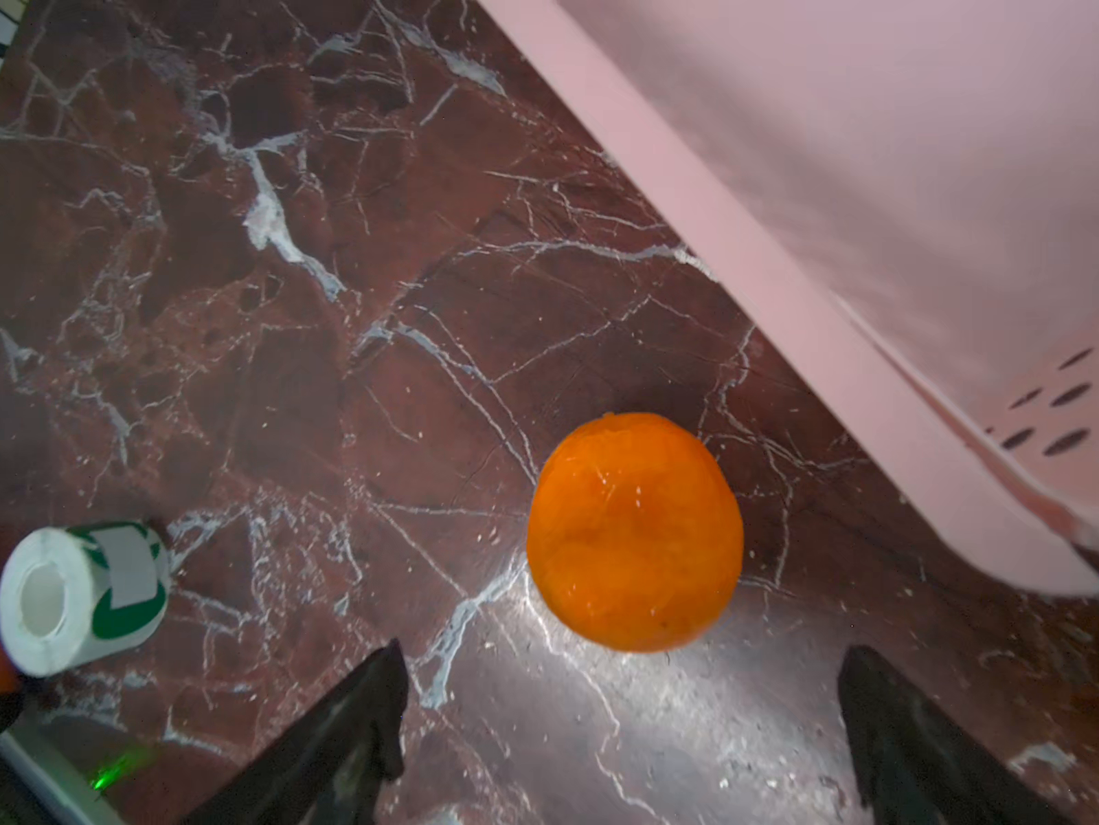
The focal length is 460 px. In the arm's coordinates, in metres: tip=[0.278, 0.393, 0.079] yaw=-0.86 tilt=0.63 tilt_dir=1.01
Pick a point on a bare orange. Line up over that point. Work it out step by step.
Bare orange: pixel (636, 533)
Spot straight below the gripper: (642, 631)
Error right in the picture ≈ -0.002 m
Error up in the picture ≈ 0.023 m
Picture right, in the arm's axes = (cos(yaw), sin(yaw)) = (cos(-0.86), sin(-0.86)) = (0.652, -0.758)
Picture up, in the arm's axes = (-sin(yaw), cos(yaw)) = (0.758, 0.652)
Move = error right · picture right + error up · picture up = -0.002 · (0.652, -0.758) + 0.023 · (0.758, 0.652) = (0.016, 0.017) m
New position = tip + move = (0.278, 0.393) + (0.016, 0.017) = (0.294, 0.410) m
Length of the move = √(0.016² + 0.017²) = 0.023 m
Lined up to begin with (within 0.02 m)? 0.023 ≥ 0.02, so no
